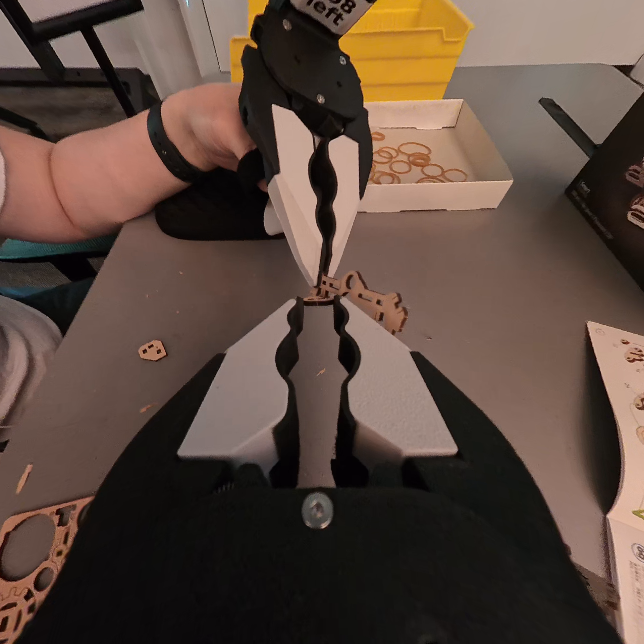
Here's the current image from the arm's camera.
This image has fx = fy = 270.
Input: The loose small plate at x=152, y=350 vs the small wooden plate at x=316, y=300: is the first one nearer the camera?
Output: no
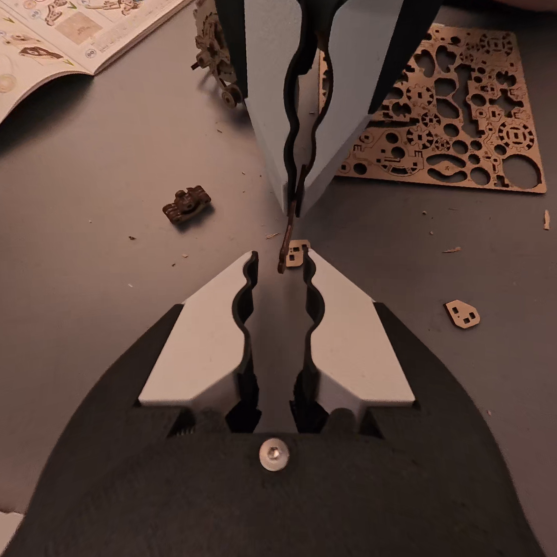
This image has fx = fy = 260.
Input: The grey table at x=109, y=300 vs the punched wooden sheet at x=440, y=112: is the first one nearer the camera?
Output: yes
